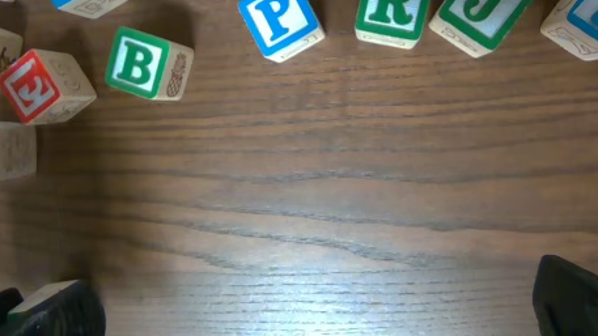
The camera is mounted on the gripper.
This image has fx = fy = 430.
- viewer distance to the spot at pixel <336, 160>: 9.1in
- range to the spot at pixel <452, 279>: 9.0in
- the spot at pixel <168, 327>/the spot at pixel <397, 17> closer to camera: the spot at pixel <397, 17>
